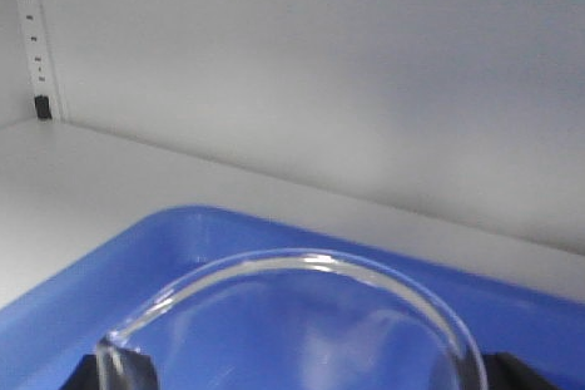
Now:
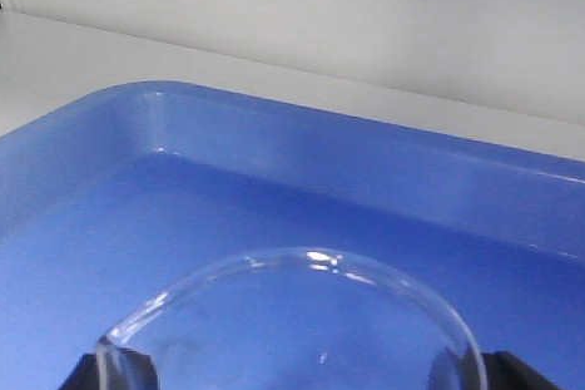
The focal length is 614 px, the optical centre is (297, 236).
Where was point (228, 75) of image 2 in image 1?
[246, 190]
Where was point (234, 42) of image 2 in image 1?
[251, 159]
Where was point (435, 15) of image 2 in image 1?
[413, 153]
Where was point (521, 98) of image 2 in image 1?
[482, 219]
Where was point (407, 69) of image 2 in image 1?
[392, 191]
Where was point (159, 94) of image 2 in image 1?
[198, 218]
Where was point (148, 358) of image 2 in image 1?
on the gripper
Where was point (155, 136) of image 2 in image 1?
[193, 249]
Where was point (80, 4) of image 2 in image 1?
[121, 120]
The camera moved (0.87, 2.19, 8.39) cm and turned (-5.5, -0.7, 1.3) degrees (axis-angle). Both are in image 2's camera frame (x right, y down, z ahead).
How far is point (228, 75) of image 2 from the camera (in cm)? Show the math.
Same point in image 1: (246, 190)
Lens distortion: small
Without the rotation = (246, 190) rotated by (5.5, 0.7, -1.3) degrees = (251, 131)
Disparity in y = 131 - 75 = 56 px
Pixels from centre = 131 - 236 = -105 px
Depth = (focal length * move down - pixels from centre * move ahead) / disparity = (614 * 2.19 - (-105) * 8.39) / 56 = (1344.66 - (-880.95)) / 56 = 2225.61 / 56 = 39.7 cm
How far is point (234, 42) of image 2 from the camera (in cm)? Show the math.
Same point in image 1: (251, 159)
Lens distortion: small
Without the rotation = (251, 159) rotated by (5.5, 0.7, -1.3) degrees = (255, 99)
Disparity in y = 99 - 42 = 57 px
Pixels from centre = 99 - 236 = -137 px
Depth = (focal length * move down - pixels from centre * move ahead) / disparity = (614 * 2.19 - (-137) * 8.39) / 57 = (1344.66 - (-1149.43)) / 57 = 2494.09 / 57 = 43.8 cm
